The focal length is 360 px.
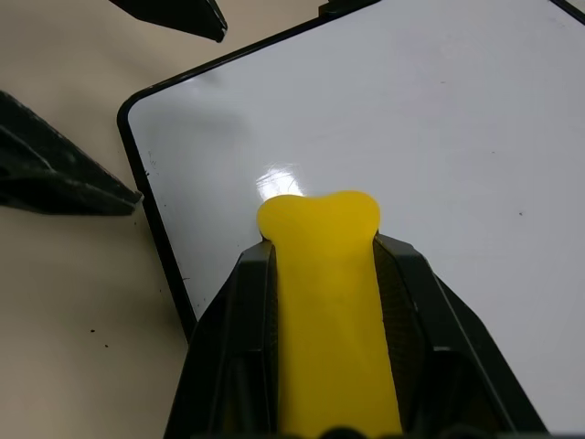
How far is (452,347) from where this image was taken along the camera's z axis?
2.43 inches

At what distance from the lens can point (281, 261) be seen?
0.322ft

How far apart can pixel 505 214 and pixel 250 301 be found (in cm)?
9.6

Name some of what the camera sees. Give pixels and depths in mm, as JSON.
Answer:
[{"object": "eraser", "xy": [321, 302], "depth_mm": 92}]

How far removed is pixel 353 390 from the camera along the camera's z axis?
82 millimetres

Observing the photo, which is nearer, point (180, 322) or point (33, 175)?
point (33, 175)

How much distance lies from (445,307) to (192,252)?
75mm

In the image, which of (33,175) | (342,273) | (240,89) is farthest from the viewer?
(240,89)

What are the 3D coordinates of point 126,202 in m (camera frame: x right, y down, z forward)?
(-0.034, -0.003, 0.076)

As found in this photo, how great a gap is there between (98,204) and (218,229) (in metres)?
0.046

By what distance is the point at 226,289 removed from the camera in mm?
77

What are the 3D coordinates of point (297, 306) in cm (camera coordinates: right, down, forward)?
(0.2, 2.2, 9.3)

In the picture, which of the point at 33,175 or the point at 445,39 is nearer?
the point at 33,175

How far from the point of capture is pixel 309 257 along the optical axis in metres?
0.098

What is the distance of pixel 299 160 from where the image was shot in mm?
129

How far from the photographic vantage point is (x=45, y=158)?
0.065m

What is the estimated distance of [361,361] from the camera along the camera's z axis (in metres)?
0.084

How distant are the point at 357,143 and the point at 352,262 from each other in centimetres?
5.4
